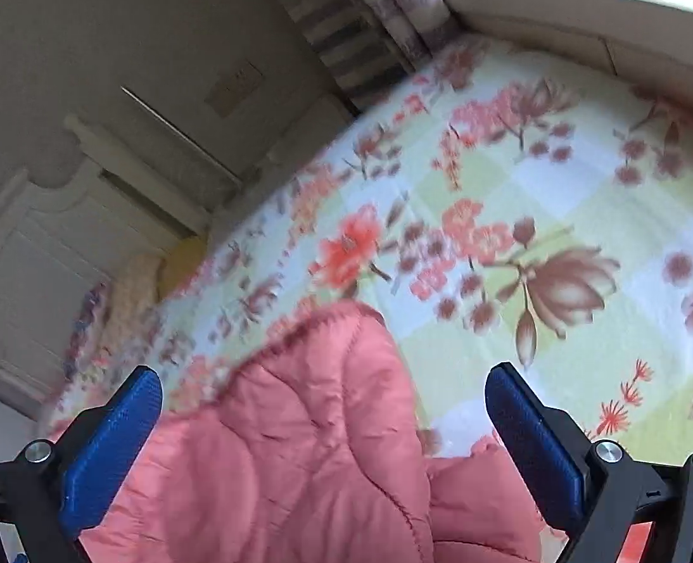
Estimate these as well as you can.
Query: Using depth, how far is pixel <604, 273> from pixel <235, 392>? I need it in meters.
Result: Just about 0.241 meters.
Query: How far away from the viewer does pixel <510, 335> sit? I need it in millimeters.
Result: It's about 192 millimeters away.
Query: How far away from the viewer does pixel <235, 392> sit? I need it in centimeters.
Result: Its depth is about 26.1 centimeters.
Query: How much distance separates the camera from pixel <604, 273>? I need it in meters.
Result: Somewhere near 0.169 meters.
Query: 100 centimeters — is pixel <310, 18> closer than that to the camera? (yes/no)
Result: yes
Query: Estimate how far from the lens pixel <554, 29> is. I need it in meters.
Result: Roughly 0.239 meters from the viewpoint.
